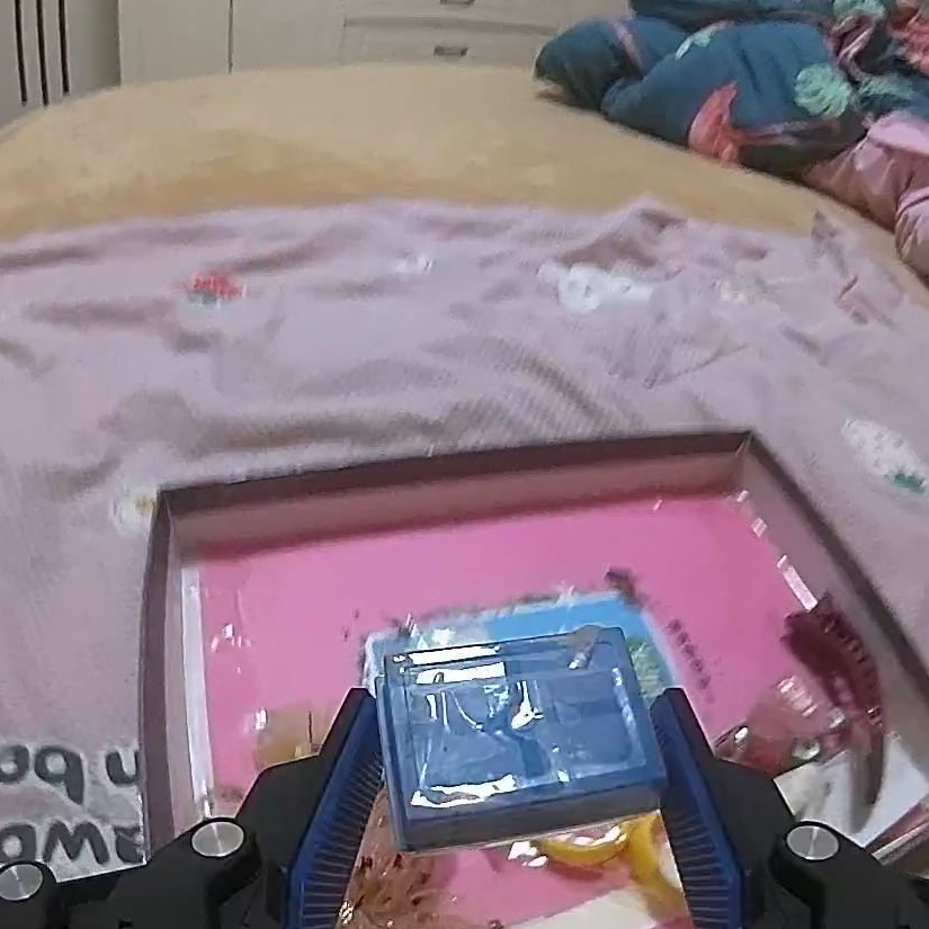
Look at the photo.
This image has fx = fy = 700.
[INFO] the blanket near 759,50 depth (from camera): 882 mm
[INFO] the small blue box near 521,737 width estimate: 41 mm
